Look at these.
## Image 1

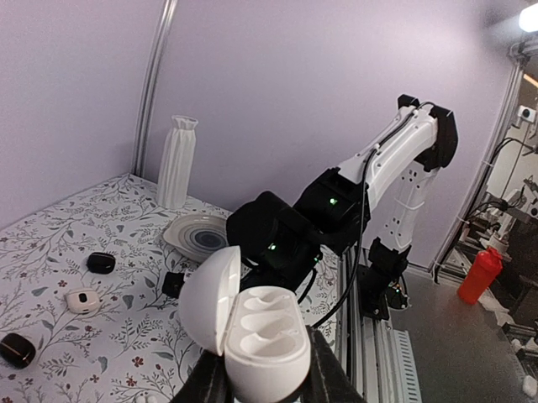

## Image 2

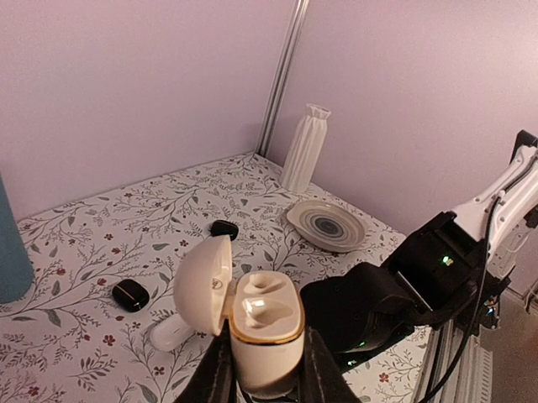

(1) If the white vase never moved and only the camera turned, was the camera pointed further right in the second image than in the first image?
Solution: no
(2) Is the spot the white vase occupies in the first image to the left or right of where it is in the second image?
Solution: left
